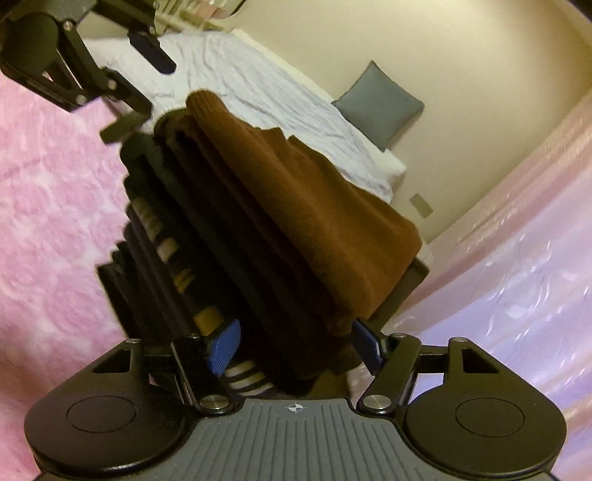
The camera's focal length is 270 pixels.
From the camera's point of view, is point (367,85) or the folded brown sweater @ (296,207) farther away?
point (367,85)
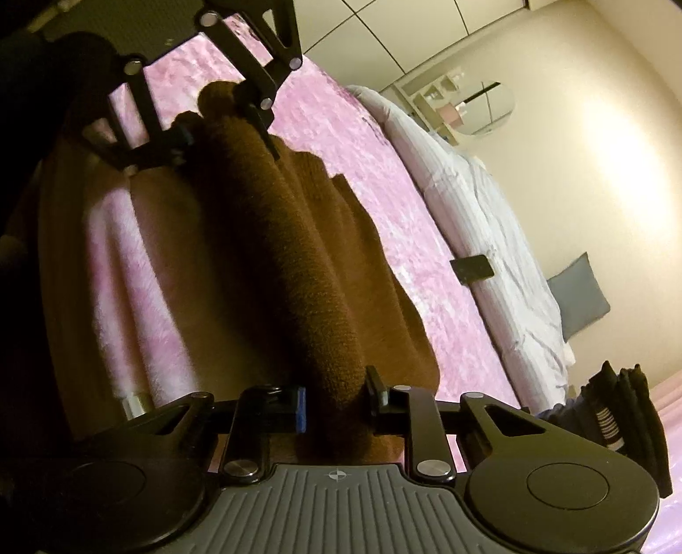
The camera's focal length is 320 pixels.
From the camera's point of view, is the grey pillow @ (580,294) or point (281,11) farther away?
grey pillow @ (580,294)
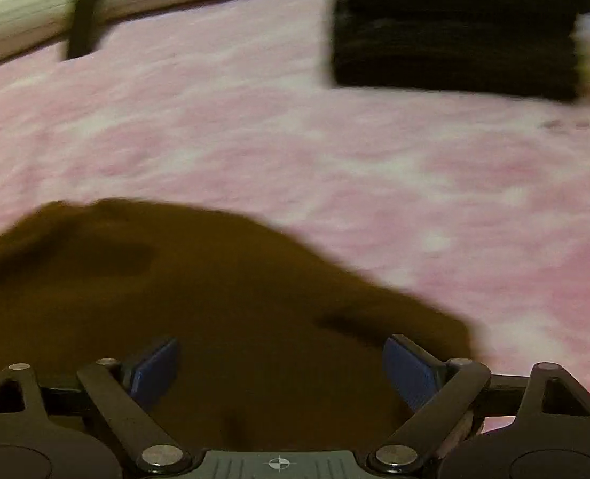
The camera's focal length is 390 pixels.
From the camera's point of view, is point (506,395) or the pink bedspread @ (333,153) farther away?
pink bedspread @ (333,153)
